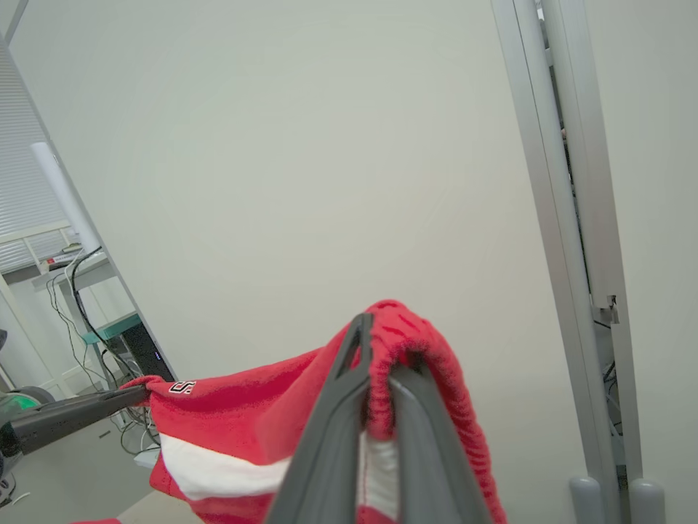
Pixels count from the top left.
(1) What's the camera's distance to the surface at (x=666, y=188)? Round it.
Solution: It's roughly 0.29 m from the lens.
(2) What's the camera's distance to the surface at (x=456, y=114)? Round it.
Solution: It's roughly 0.36 m from the lens.
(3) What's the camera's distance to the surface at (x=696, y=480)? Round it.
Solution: It's roughly 0.35 m from the lens.
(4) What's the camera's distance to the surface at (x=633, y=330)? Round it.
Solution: It's roughly 0.34 m from the lens.
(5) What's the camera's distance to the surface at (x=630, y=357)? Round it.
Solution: It's roughly 0.36 m from the lens.
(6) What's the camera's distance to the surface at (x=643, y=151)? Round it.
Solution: It's roughly 0.29 m from the lens.
